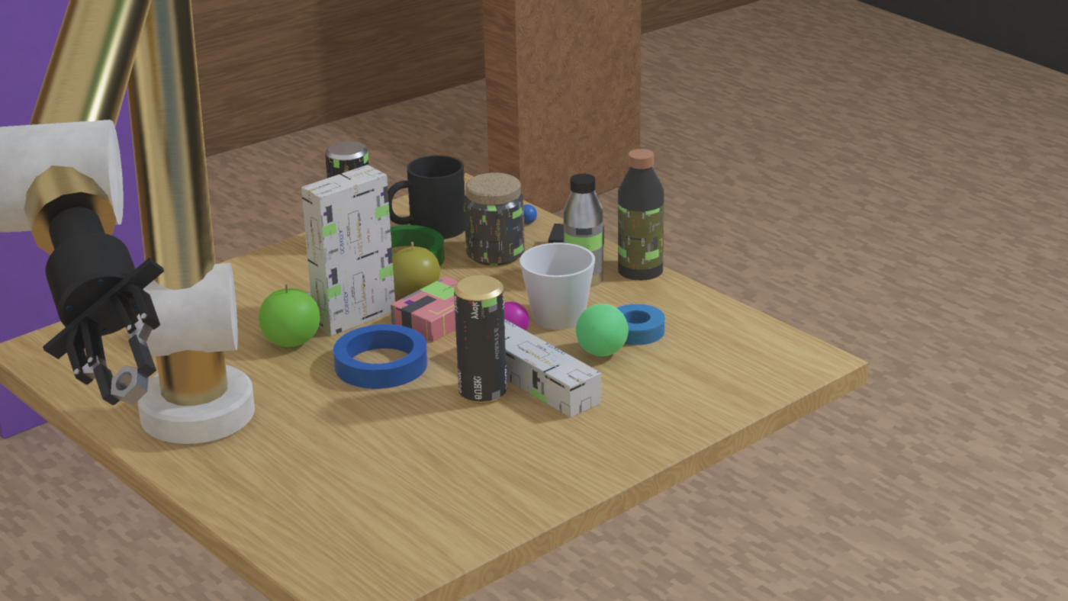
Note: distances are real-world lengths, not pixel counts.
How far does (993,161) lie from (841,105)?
50.1 centimetres

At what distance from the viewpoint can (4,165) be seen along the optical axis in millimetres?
1588

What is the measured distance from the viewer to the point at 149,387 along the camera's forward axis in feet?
6.566

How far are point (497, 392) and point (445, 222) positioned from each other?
41.4cm

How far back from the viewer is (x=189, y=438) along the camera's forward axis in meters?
1.955

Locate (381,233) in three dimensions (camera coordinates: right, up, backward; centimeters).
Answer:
(-17.6, 7.8, -215.9)

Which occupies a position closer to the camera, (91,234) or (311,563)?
(91,234)

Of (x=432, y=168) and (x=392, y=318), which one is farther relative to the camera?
(x=432, y=168)

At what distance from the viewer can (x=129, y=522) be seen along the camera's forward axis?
331.8 cm

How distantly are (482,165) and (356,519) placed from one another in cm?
288.3

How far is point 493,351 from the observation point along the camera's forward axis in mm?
1993

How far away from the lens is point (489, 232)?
7.507 ft

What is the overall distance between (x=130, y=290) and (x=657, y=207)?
34.70 inches

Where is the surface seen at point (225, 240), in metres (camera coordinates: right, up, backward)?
(-0.716, 0.139, -4.320)

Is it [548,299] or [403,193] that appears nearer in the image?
[548,299]

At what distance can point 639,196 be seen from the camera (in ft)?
7.286

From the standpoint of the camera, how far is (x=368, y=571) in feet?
5.770
